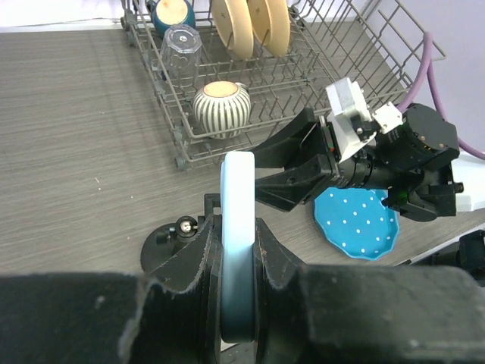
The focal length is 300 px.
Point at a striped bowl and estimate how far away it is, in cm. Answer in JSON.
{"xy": [221, 105], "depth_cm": 48.5}
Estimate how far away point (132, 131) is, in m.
0.57
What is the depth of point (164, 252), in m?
0.48
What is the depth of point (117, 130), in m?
0.56
